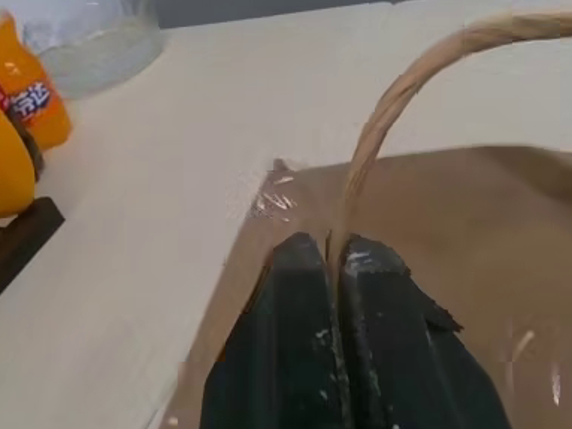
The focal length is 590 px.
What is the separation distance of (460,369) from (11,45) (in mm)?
486

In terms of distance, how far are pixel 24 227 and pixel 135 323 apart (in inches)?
5.08

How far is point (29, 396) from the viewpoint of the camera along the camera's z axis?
300mm

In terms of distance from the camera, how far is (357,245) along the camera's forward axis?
0.279ft

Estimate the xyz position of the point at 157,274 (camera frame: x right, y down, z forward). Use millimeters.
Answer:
(-75, 35, 346)

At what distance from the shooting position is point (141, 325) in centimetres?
31.7

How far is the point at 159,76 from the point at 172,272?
0.999ft

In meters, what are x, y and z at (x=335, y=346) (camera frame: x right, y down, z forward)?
(0.006, 0.015, 0.067)

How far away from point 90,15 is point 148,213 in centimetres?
37.3

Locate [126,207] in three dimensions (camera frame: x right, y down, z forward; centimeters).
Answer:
(-11.2, -0.5, 41.2)

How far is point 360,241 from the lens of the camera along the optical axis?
87 millimetres

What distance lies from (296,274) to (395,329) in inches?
0.63

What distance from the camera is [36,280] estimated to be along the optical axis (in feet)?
1.228

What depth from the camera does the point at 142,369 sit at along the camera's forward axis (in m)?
0.292

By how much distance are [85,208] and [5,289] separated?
8.0cm

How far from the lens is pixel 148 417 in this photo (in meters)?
0.269

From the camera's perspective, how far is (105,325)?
32.6 centimetres

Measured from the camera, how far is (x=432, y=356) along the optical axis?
66mm
